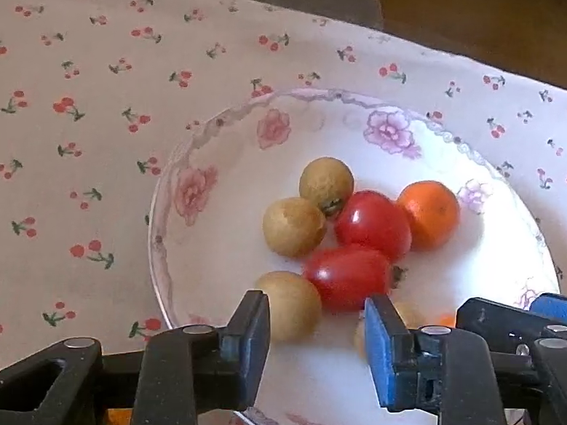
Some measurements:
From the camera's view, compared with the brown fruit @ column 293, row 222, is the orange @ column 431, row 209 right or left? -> right
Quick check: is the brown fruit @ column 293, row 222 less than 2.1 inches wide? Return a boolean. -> true
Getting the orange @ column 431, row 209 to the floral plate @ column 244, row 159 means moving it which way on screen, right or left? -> left
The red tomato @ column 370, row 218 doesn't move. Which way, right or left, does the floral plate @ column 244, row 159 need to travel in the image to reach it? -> right
